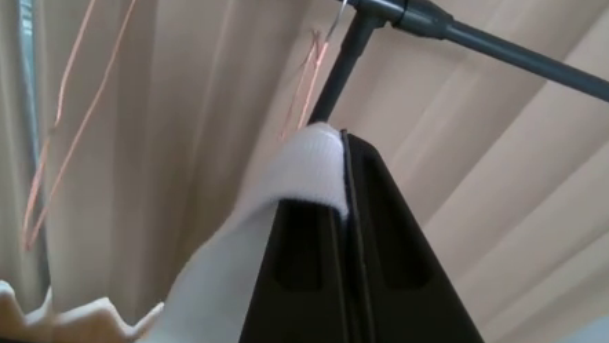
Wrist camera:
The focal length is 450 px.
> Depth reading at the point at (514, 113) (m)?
0.725
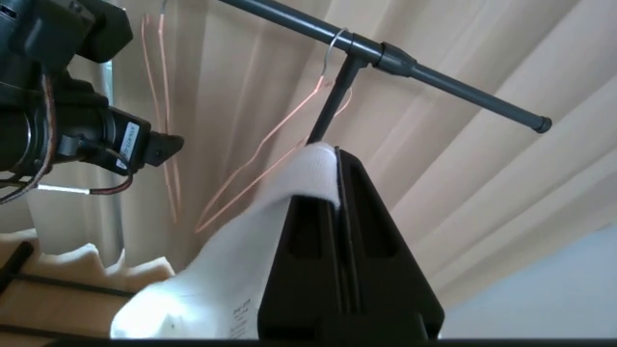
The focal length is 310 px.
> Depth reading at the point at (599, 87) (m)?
0.625
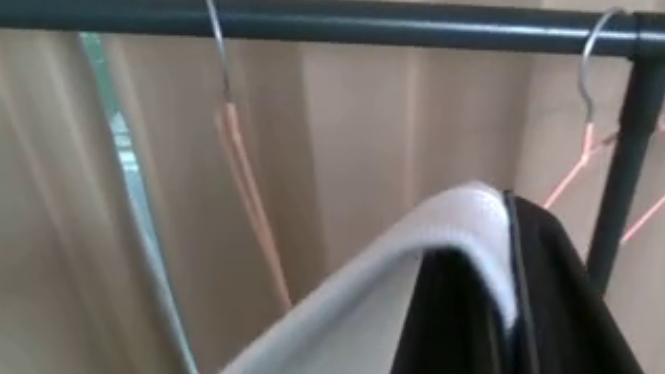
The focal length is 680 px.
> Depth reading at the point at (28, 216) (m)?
0.793
